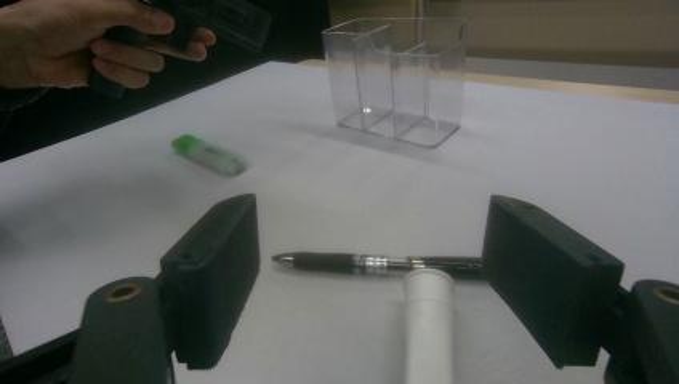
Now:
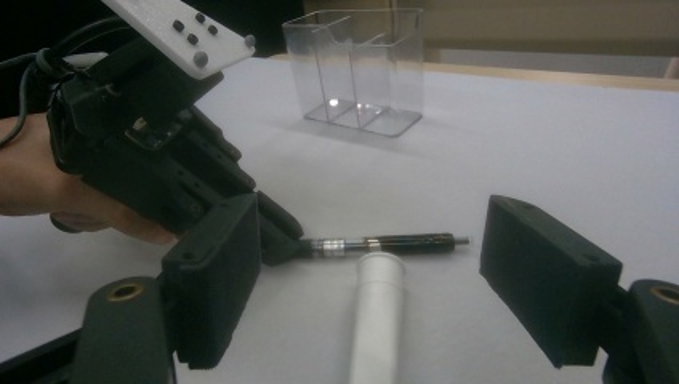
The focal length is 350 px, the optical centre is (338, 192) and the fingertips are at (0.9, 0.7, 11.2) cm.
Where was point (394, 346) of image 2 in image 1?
[450, 367]
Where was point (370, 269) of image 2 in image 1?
[419, 286]
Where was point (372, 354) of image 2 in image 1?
[427, 373]
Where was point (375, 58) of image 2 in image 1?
[416, 67]
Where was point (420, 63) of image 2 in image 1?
[461, 73]
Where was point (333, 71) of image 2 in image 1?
[372, 79]
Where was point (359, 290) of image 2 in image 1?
[407, 308]
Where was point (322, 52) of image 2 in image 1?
[362, 59]
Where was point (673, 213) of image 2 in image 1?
out of view
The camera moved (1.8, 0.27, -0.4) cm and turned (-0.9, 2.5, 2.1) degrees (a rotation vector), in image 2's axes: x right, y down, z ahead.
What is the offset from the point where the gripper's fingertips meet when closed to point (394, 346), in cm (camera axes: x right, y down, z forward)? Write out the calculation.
Same point in image 1: (450, 367)
Lens distortion: small
With the camera's turn undone = (450, 367) rotated by (0.9, -2.5, -2.1) degrees = (439, 354)
Shift in x = 439 - 394 = 45 px
Pixels from centre = 439 - 338 = 101 px
Depth = (focal length * move right - pixels from centre * move ahead) / shift = (350 * 1.8 - 101 * (-0.4)) / 45 = (630 - (-40.4)) / 45 = 670.4 / 45 = 14.9 cm
Right of the camera = (x - centre x) * depth / focal length = (394 - 338) * 14.9 / 350 = 2.4 cm
Down from the camera = (y - centre y) * depth / focal length = (346 - 192) * 14.9 / 350 = 6.6 cm
From the fingertips = (right, down, depth) - fingertips = (2.4, 6.6, 14.9) - (0.9, 0.7, 11.2) = (1.5, 5.9, 3.7) cm
Between the fingers? no
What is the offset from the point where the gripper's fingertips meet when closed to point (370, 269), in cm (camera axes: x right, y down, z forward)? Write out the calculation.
Same point in image 1: (419, 286)
Lens distortion: small
With the camera's turn undone = (419, 286) rotated by (0.9, -2.5, -2.1) degrees = (406, 277)
Shift in x = 406 - 370 = 36 px
Pixels from centre = 406 - 338 = 68 px
Depth = (focal length * move right - pixels from centre * move ahead) / shift = (350 * 1.8 - 68 * (-0.4)) / 36 = (630 - (-27.2)) / 36 = 657.2 / 36 = 18.3 cm
Right of the camera = (x - centre x) * depth / focal length = (370 - 338) * 18.3 / 350 = 1.7 cm
Down from the camera = (y - centre y) * depth / focal length = (269 - 192) * 18.3 / 350 = 4.0 cm
From the fingertips = (right, down, depth) - fingertips = (1.7, 4.0, 18.3) - (0.9, 0.7, 11.2) = (0.8, 3.3, 7.1) cm
Between the fingers? no
